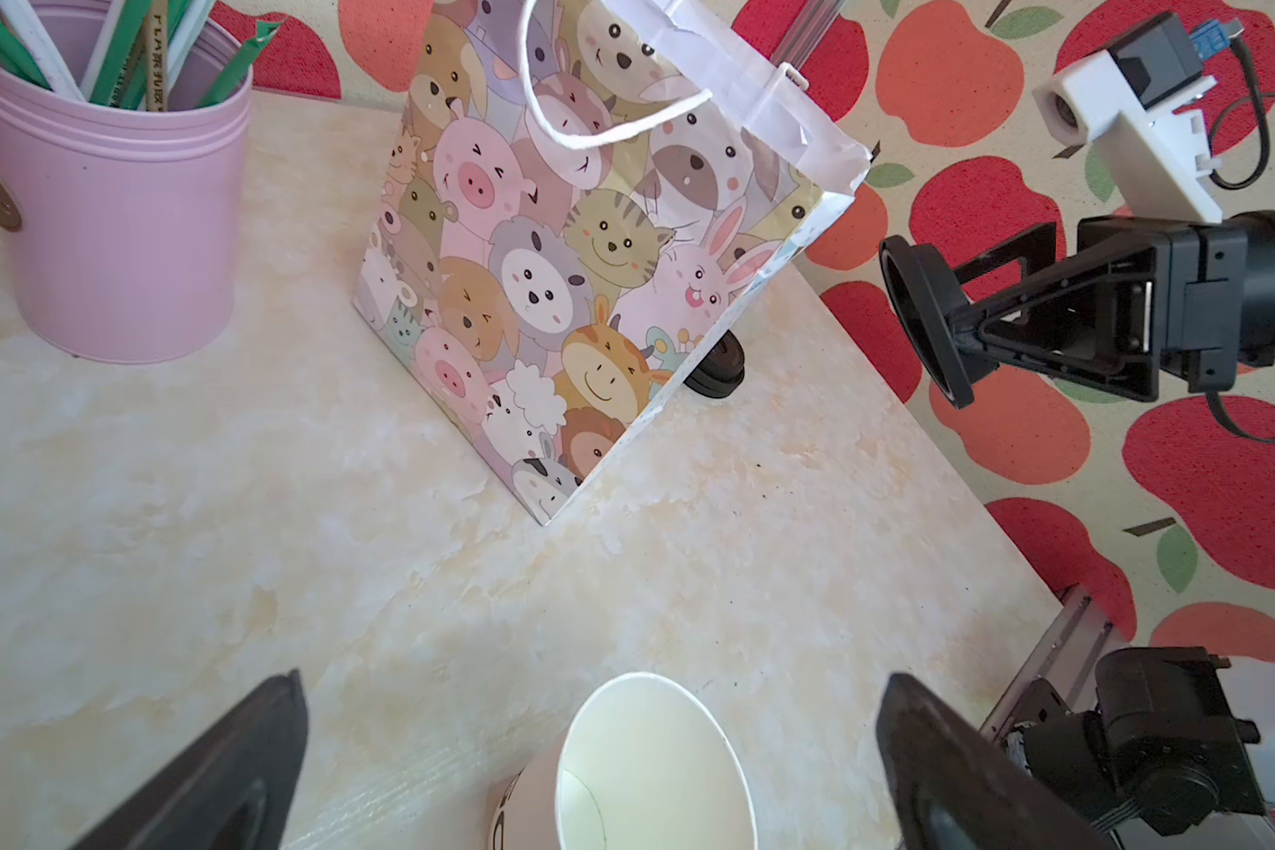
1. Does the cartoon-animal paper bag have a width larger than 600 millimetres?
no
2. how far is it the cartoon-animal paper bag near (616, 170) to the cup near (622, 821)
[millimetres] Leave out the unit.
315
